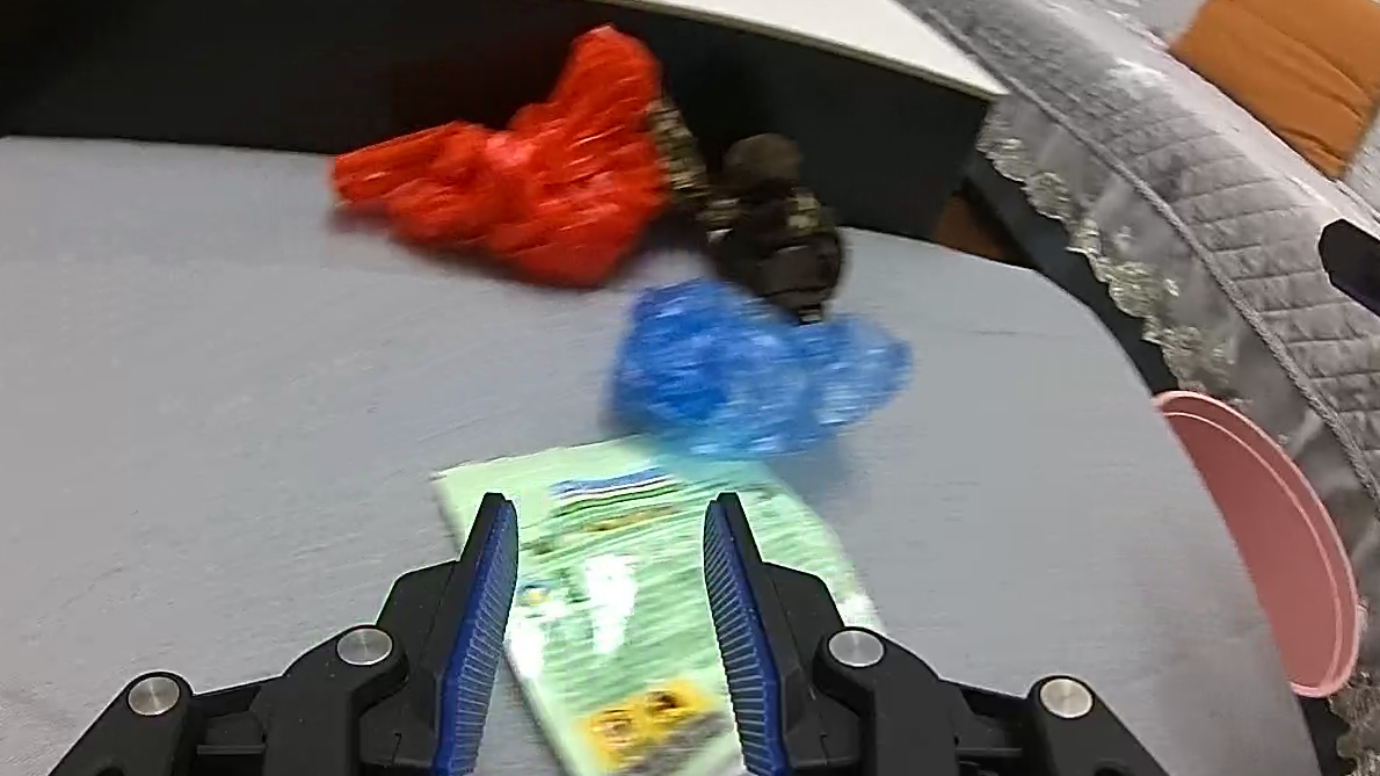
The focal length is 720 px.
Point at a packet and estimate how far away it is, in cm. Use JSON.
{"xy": [626, 623], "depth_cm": 17.3}
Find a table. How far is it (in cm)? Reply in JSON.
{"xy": [35, 391], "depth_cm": 19.4}
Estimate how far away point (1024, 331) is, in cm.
34.0
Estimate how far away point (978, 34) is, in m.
1.111
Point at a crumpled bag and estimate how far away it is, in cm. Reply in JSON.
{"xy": [754, 368], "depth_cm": 23.1}
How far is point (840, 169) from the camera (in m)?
0.351
